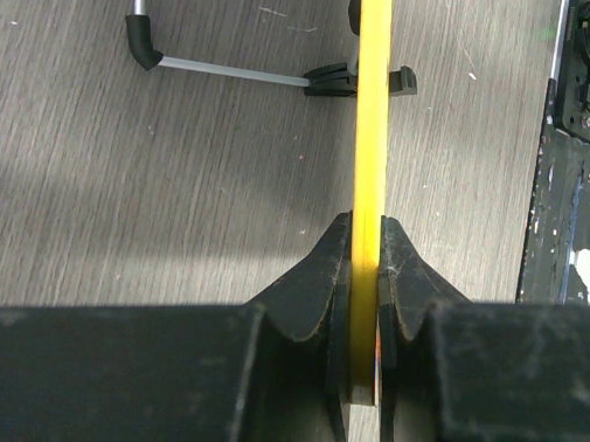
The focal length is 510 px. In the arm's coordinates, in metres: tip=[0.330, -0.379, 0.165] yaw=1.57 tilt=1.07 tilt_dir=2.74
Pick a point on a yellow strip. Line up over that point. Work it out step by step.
Yellow strip: pixel (373, 197)
Spot straight below the gripper: (207, 213)
Gap right in the image ~ -0.024 m, ignoring height (the point only appears right of the landing spot because of the viewpoint)
Gap up in the image ~ 0.009 m
Image right, in the arm's axes = (cos(yaw), sin(yaw)) = (cos(1.57), sin(1.57)) = (0.001, 1.000)
Image up, in the arm's axes = (-sin(yaw), cos(yaw)) = (-1.000, 0.001)
Move = gap right * image right + gap up * image up = -0.024 * (0.001, 1.000) + 0.009 * (-1.000, 0.001) = (-0.009, -0.024) m
Goal = tip + move = (0.330, -0.379) + (-0.009, -0.024) = (0.321, -0.403) m
Distance to move = sqrt((-0.009)**2 + (-0.024)**2) = 0.026 m
Already lined up (within 0.02 m)? 0.026 >= 0.02, so no
